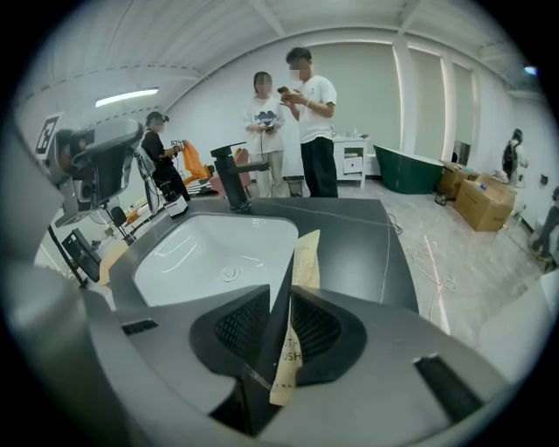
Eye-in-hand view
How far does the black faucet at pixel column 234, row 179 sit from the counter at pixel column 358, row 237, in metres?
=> 0.342 metres.
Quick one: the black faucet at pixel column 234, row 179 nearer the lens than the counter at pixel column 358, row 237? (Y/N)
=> N.
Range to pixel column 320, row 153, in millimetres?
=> 1106 millimetres.
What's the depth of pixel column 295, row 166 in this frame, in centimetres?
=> 265.3 centimetres.
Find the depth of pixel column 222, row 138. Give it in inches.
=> 105.9 inches.
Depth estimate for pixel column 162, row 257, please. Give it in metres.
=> 0.326 metres.
